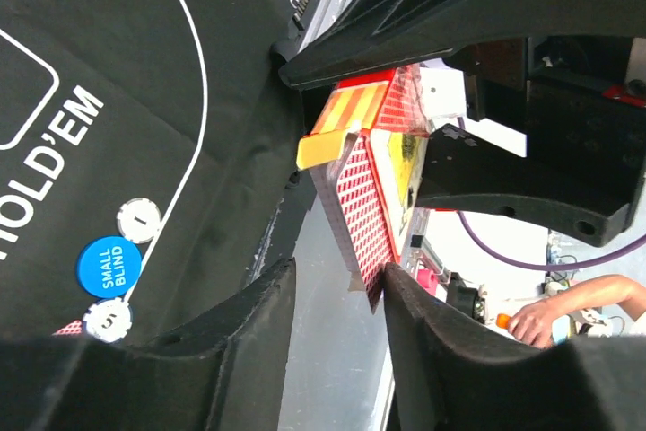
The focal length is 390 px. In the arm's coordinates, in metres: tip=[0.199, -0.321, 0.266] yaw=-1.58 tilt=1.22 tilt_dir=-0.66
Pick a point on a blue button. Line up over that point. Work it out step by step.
Blue button: pixel (110, 256)
Where the gripper would land: (42, 237)
Gap right in the image ~ 0.046 m
Gap up in the image ~ -0.019 m
Image right, in the arm's axes = (cos(yaw), sin(yaw)) = (cos(-1.58), sin(-1.58)) = (-0.009, -1.000)
Image up, in the arm's axes = (-sin(yaw), cos(yaw)) = (1.000, -0.009)
Move = gap right * image right + gap up * image up = 0.046 * (-0.009, -1.000) + (-0.019) * (1.000, -0.009) = (-0.019, -0.046) m
Target = tip + move = (0.199, -0.321) + (-0.019, -0.046) = (0.180, -0.367) m
Length of the move = sqrt((-0.019)**2 + (-0.046)**2) = 0.050 m
Lined up to begin with (within 0.02 m)? 0.050 >= 0.02, so no
